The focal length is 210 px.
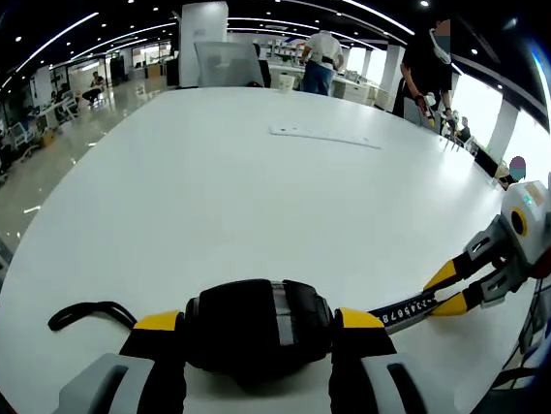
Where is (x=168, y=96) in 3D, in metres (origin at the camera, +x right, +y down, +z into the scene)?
(-0.441, -0.477, 0.693)

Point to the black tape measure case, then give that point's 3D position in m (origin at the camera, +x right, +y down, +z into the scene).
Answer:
(259, 338), at (-0.006, 0.052, 0.070)

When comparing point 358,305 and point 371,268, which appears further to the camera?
point 371,268

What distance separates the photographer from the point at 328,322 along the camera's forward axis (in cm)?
8.8

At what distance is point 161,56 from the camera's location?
3846 millimetres

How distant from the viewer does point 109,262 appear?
6.40 inches

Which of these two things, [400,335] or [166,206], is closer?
[400,335]

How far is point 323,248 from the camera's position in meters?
0.219

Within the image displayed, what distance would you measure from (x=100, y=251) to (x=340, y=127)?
0.616 meters

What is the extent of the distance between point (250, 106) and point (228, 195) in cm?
45.4

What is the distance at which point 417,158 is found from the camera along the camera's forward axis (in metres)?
0.514

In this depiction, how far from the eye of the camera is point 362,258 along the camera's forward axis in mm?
215

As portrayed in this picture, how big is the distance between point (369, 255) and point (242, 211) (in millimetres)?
161

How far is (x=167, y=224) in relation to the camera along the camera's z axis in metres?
0.214

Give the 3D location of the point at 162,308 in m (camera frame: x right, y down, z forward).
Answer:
(-0.099, 0.088, 0.143)

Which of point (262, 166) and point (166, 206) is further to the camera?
point (262, 166)

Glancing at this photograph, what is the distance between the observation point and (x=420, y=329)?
0.492 ft

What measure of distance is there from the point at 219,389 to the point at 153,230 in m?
0.180
